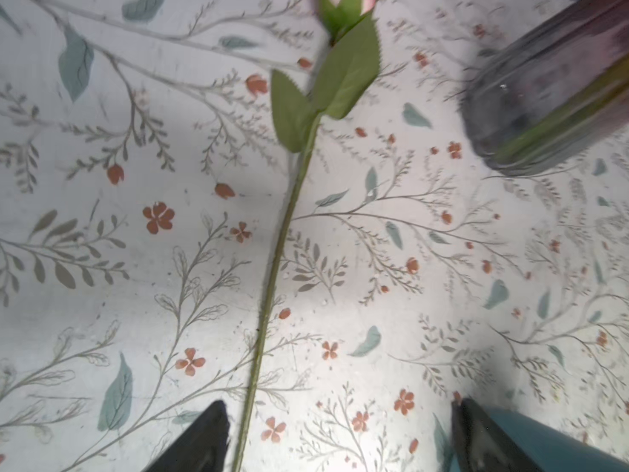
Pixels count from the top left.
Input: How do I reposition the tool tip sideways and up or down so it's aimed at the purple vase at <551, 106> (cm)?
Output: Right: 14.7 centimeters and up: 8.3 centimeters.
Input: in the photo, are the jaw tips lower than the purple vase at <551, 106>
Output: Yes.
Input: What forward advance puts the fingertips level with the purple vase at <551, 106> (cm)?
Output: About 15.8 centimeters.
